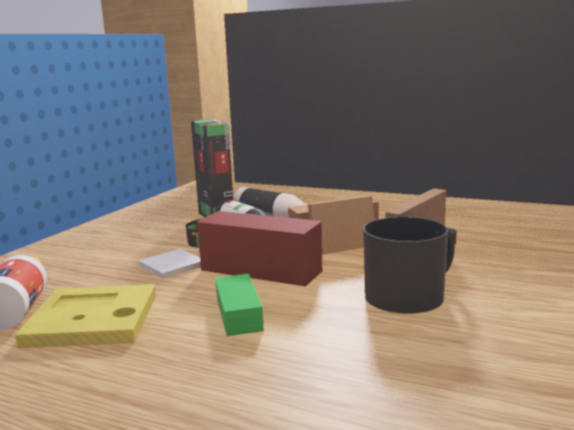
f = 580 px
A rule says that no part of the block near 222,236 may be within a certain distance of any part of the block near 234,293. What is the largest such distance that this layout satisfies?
~2.1 inches.

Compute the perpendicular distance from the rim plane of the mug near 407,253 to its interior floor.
~3.3 inches.

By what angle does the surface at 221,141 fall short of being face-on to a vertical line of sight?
~90 degrees.

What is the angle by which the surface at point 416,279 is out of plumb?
~1 degree.

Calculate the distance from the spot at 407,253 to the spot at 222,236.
~10.5 inches.

